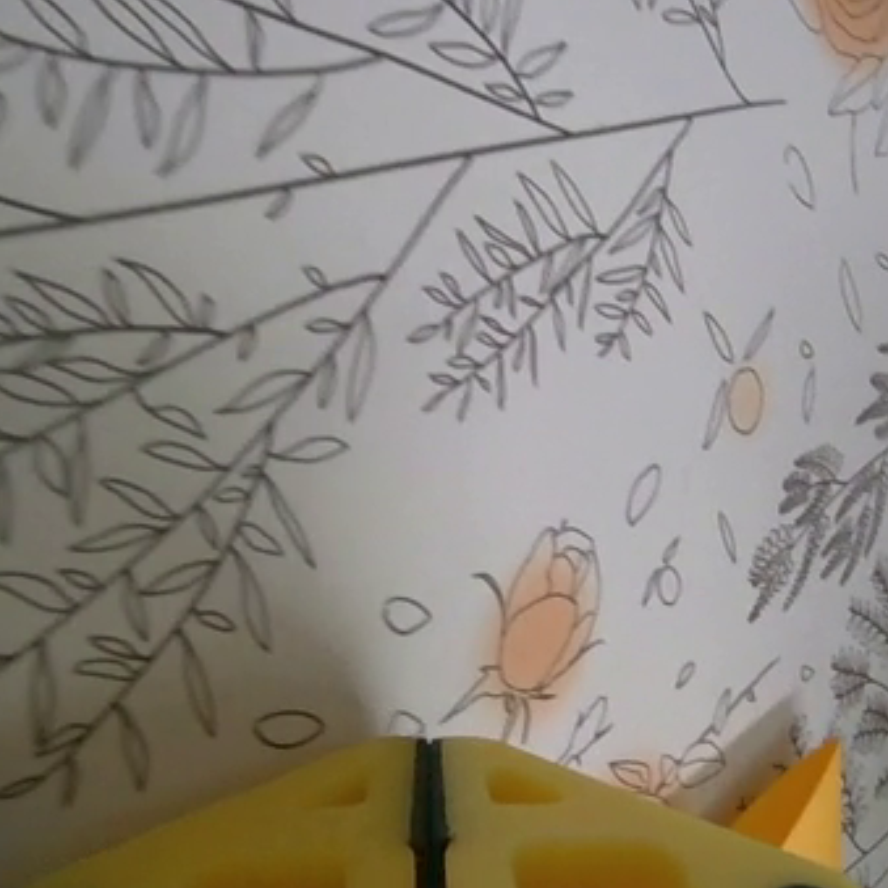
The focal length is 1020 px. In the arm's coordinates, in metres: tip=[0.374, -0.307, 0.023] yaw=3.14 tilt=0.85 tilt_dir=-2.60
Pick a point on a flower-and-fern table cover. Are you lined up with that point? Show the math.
Flower-and-fern table cover: pixel (229, 278)
Spot straight below the gripper: (388, 766)
Error right in the picture ≈ -0.018 m
Error up in the picture ≈ 0.045 m
Picture right, in the arm's axes = (cos(yaw), sin(yaw)) = (cos(3.14), sin(3.14)) = (-1.000, 0.002)
Picture up, in the arm's axes = (-sin(yaw), cos(yaw)) = (-0.002, -1.000)
Move = error right × picture right + error up × picture up = -0.018 × (-1.000, 0.002) + 0.045 × (-0.002, -1.000) = (0.018, -0.045) m
Target = tip + move = (0.374, -0.307) + (0.018, -0.045) = (0.392, -0.352) m
Distance to move = √(0.018² + (-0.045)²) = 0.048 m
Lined up (within 0.02 m)? 0.048 ≥ 0.02, so no
